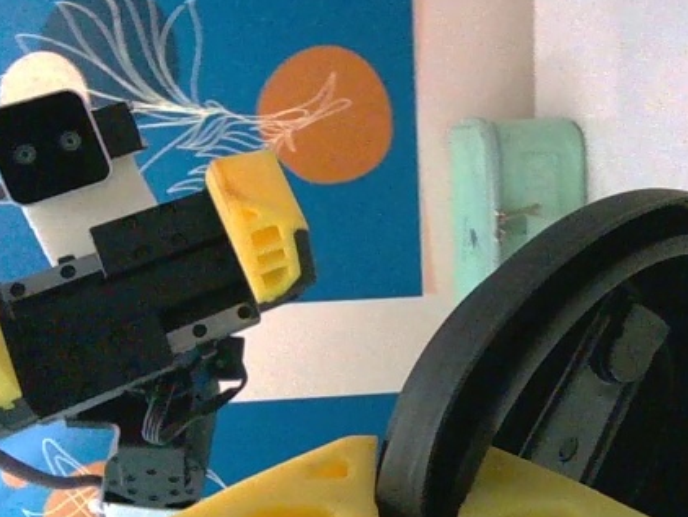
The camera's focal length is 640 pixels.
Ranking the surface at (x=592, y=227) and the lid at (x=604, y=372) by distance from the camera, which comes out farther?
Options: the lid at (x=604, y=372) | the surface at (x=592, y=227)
the lid at (x=604, y=372)
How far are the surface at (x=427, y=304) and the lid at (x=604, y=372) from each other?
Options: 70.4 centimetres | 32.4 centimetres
70.4 centimetres
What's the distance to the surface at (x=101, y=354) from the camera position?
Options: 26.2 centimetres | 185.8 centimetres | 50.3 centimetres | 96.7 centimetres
26.2 centimetres
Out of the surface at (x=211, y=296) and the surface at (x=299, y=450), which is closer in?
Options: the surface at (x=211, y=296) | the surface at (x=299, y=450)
the surface at (x=211, y=296)
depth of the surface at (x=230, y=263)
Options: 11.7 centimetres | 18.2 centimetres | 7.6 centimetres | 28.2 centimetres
28.2 centimetres
